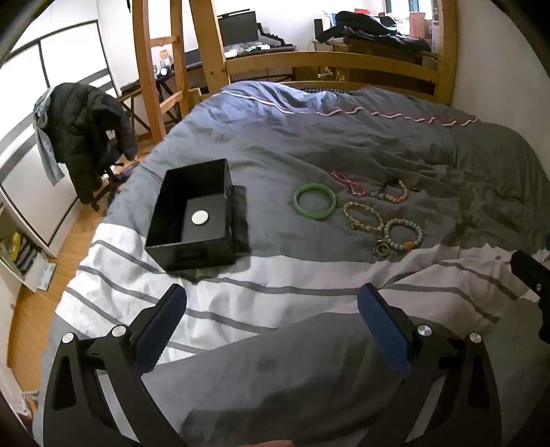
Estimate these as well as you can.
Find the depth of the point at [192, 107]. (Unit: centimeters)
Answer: 82.2 cm
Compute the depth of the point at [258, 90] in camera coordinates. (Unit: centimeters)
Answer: 56.8 cm
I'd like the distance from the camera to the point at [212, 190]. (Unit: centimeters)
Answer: 38.9 cm
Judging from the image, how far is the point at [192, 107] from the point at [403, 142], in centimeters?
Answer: 87.7 cm
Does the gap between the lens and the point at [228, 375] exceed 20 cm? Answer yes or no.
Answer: no
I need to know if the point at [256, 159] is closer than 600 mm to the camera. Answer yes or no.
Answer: yes
